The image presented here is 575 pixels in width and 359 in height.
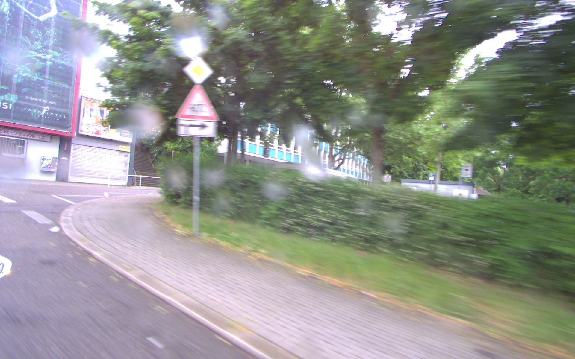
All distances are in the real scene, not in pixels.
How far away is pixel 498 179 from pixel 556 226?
2973 cm

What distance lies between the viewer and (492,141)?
20.8 ft

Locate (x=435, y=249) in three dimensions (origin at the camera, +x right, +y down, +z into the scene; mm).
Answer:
(2612, 1065, 5248)

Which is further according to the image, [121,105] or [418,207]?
[121,105]

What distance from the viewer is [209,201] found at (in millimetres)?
8674

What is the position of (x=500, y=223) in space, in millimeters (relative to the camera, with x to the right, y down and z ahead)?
(3267, 538, 4558)

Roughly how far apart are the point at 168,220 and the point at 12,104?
19413mm

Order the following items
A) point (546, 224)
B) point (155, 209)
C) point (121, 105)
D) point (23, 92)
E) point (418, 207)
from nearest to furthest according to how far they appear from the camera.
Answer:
point (546, 224)
point (418, 207)
point (155, 209)
point (121, 105)
point (23, 92)

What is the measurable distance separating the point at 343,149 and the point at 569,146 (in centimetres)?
1659

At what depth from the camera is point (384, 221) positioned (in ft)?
18.9

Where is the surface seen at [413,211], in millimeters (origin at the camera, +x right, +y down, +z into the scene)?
(2274, 418, 5392)

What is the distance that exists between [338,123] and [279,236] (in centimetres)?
308

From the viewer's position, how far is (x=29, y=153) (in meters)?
20.6

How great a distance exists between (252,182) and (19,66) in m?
21.7

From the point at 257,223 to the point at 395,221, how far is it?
10.6 feet

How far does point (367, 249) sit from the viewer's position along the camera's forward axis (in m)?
6.11

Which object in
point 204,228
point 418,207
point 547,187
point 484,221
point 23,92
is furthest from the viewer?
point 547,187

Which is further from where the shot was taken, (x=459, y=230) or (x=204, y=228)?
(x=204, y=228)

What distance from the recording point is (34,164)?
20.8 m

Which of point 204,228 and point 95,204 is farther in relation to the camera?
point 95,204

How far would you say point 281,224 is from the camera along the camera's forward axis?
280 inches

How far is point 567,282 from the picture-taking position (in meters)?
4.20

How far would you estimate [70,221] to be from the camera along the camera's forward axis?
6.79 meters
